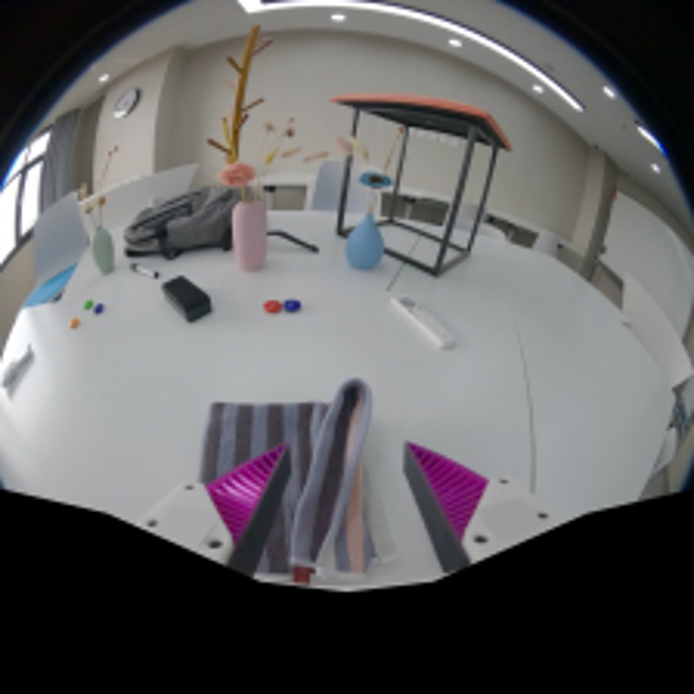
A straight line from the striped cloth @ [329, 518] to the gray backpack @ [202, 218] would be 70 cm long.
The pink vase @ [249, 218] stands 15 cm high.
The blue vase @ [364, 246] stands 11 cm high.
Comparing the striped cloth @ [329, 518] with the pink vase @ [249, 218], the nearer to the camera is the striped cloth.
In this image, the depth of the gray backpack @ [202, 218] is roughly 57 cm.
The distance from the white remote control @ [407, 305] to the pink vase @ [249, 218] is 36 cm.
